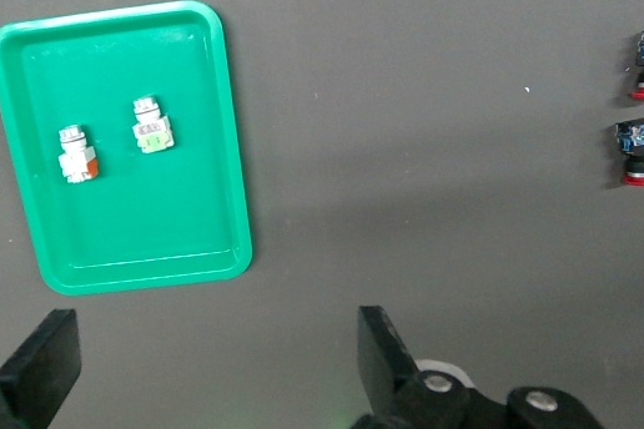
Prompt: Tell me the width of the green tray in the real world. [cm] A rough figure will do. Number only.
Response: 26

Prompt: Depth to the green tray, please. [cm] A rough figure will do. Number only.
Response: 61

